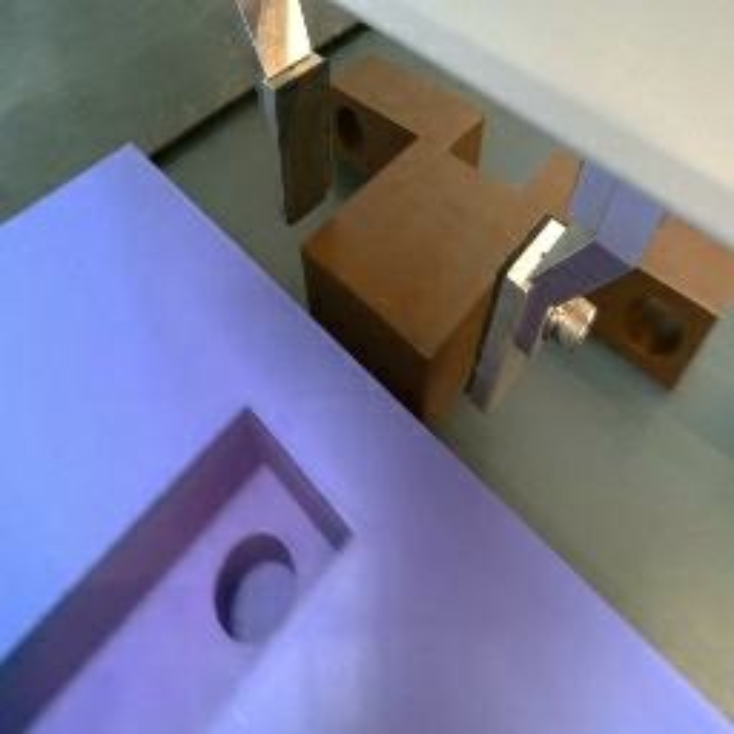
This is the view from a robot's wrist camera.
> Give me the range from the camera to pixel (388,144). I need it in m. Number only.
0.21
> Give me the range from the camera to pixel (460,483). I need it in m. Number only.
0.09
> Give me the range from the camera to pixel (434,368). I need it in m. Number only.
0.14
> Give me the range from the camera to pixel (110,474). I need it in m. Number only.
0.09
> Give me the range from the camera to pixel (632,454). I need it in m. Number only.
0.15
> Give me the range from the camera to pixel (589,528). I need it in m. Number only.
0.14
